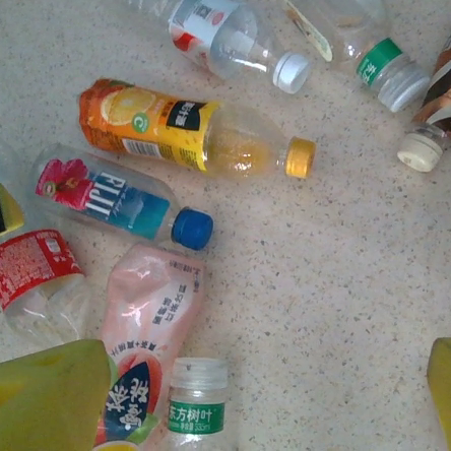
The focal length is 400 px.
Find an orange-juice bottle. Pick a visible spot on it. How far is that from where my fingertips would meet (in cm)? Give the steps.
Where the fingertips would meet: at (267, 359), depth ≈ 9.3 cm
Orange-juice bottle: at (224, 140), depth ≈ 30.7 cm
Forward = object depth - fingertip depth = 30.7 - 9.3 = 21.4 cm
Right of the fingertips ≈ -2.9 cm
Down from the fingertips ≈ -8.9 cm
Distance = √(forward² + right² + down²) = √(21.4² + (-2.9)² + (-8.9)²) = 23.4 cm
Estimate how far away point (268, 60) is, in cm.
34.0
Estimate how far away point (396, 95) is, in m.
0.321
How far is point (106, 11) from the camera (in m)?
0.439
